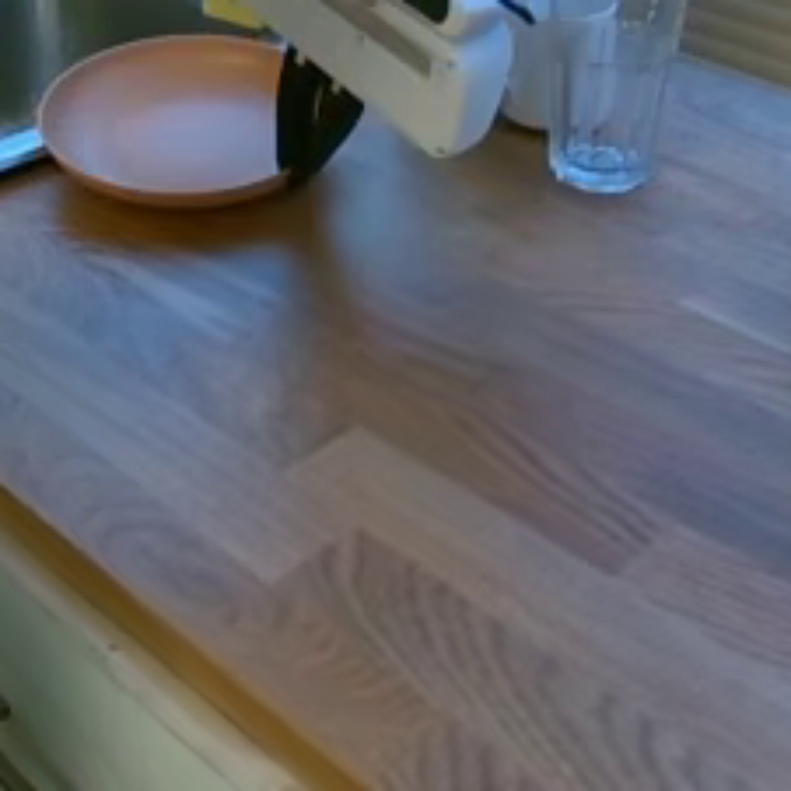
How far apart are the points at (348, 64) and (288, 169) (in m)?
0.101
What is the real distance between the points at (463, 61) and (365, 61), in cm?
7.2
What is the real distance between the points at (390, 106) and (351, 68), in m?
0.031
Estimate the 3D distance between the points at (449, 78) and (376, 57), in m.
0.053
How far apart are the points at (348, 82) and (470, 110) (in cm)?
8.3
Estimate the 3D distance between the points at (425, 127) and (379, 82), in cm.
3.6
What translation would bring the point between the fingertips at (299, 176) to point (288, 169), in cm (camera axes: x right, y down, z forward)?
-0.6, -0.3, -1.3
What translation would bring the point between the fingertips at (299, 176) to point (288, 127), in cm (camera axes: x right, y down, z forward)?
-0.5, -2.6, -3.0
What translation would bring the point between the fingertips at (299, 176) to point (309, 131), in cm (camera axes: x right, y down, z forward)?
0.8, -2.3, -4.1
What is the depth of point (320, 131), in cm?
79.3
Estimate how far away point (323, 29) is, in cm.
74.8
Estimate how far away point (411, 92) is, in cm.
72.5
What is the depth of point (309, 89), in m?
0.784
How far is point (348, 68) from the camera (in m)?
0.747
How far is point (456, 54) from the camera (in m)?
0.685
